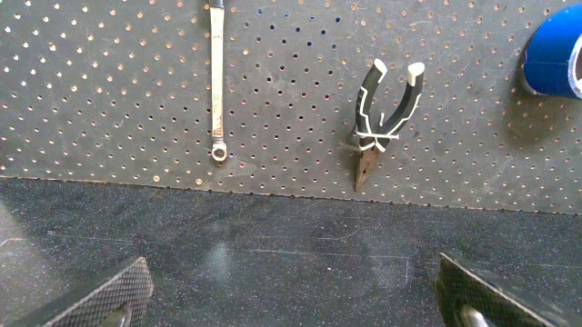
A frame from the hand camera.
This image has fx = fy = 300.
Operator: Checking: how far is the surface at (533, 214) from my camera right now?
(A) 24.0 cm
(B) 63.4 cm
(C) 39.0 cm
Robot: (C) 39.0 cm
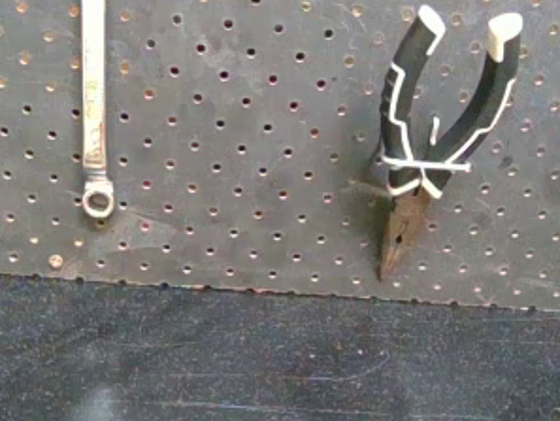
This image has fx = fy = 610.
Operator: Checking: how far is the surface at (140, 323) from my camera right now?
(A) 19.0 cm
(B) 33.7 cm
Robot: (B) 33.7 cm
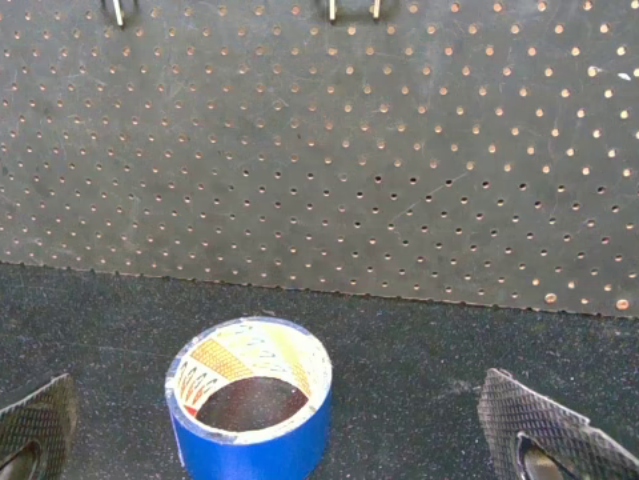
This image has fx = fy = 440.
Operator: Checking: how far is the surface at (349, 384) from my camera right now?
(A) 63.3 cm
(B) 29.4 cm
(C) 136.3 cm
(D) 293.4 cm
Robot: (B) 29.4 cm
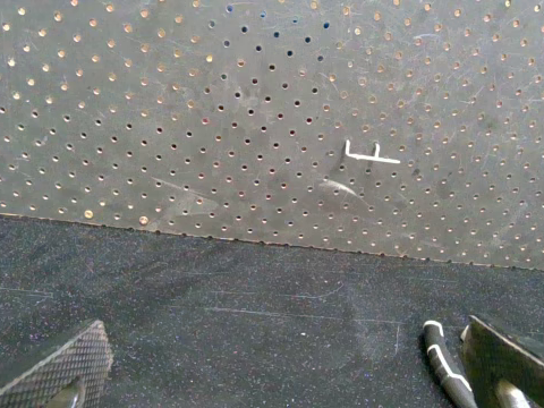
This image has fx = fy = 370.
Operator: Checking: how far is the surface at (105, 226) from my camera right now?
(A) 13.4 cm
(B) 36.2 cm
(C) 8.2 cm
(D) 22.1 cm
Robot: (B) 36.2 cm
